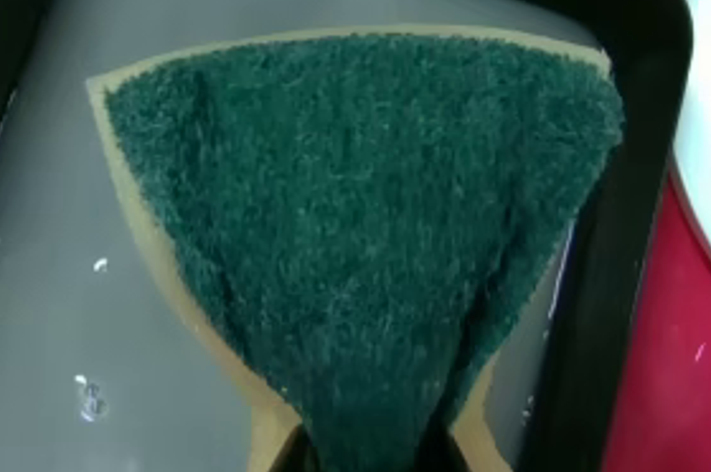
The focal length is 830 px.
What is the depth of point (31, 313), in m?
0.230
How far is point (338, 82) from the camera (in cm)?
8.6
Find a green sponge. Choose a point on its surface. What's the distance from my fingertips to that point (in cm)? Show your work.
Where the fingertips would meet: pixel (366, 466), depth ≈ 9.5 cm
Green sponge: pixel (364, 168), depth ≈ 8.5 cm
Ahead = object depth − fingertip depth = 8.5 − 9.5 = -1.0 cm
Right of the fingertips ≈ 0.0 cm
Down from the fingertips ≈ -3.4 cm
Total distance = √(ahead² + right² + down²) = √((-1.0)² + 0.0² + (-3.4)²) = 3.5 cm
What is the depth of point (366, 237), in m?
0.085
